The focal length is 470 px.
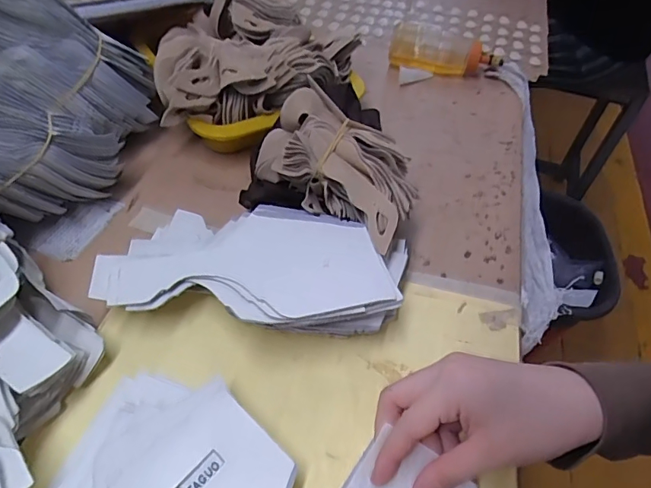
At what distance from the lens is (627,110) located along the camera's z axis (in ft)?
3.745

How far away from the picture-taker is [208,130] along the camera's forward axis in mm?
457

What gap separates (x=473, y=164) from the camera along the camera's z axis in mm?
497

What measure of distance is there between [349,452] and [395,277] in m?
0.131

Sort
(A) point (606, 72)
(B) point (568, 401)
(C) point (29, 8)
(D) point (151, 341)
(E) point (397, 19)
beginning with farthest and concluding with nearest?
(A) point (606, 72) → (E) point (397, 19) → (C) point (29, 8) → (D) point (151, 341) → (B) point (568, 401)

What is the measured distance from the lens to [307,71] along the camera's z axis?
457mm

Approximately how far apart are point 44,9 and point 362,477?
43.9cm

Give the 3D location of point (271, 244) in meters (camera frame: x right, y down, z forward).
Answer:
(-0.042, 0.000, 0.366)

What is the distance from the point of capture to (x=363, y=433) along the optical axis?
1.058ft

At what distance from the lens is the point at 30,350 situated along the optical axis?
1.007ft

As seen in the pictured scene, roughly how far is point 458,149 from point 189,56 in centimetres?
28.8

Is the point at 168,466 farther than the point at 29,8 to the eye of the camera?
No

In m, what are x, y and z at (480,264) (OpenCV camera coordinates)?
(0.138, 0.019, 0.418)

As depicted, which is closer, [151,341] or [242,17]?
[151,341]

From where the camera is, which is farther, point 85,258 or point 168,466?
point 85,258

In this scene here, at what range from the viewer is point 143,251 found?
14.80 inches

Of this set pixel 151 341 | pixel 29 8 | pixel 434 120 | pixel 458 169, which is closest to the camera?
pixel 151 341

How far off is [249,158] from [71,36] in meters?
0.180

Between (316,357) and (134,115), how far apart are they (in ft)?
0.960

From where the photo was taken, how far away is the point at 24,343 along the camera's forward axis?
12.18 inches

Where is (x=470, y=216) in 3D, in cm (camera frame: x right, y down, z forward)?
(14.1, -2.7, 45.5)

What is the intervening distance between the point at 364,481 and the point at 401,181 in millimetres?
226

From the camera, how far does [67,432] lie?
31.5 cm
